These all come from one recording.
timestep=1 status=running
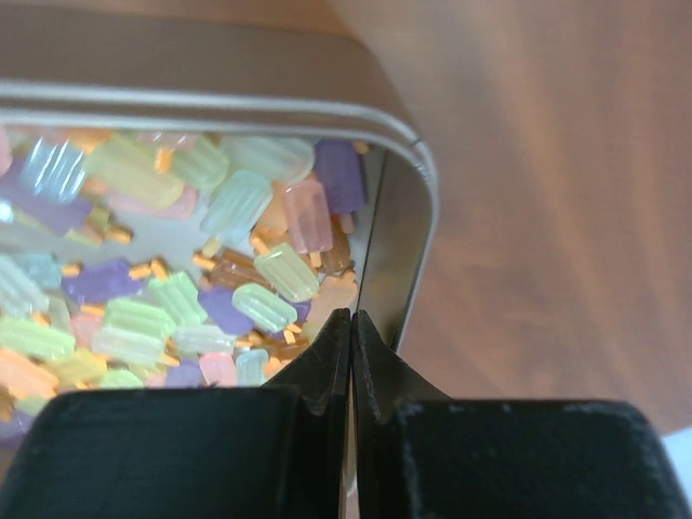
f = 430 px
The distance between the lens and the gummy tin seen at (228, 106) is 8.5 cm.
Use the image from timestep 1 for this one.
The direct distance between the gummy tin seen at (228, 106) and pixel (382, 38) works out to 5.9 cm.
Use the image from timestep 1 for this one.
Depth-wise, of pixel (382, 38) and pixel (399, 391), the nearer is pixel (399, 391).
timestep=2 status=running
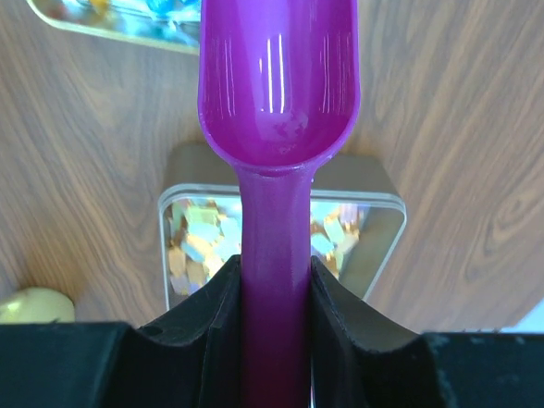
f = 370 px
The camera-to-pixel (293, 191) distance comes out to 10.5 cm.
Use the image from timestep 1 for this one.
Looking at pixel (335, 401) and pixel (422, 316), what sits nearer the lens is pixel (335, 401).
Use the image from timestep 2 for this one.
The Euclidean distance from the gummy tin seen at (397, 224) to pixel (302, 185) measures 20.0 cm.
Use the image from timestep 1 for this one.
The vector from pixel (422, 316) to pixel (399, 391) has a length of 12.9 cm.
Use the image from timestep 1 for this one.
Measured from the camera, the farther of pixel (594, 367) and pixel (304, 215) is pixel (594, 367).
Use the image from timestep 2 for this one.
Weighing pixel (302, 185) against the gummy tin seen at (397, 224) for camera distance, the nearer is pixel (302, 185).
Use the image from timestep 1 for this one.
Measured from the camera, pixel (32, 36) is 9.3 cm away.
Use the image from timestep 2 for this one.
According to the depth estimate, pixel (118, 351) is 3.5 cm from the camera.
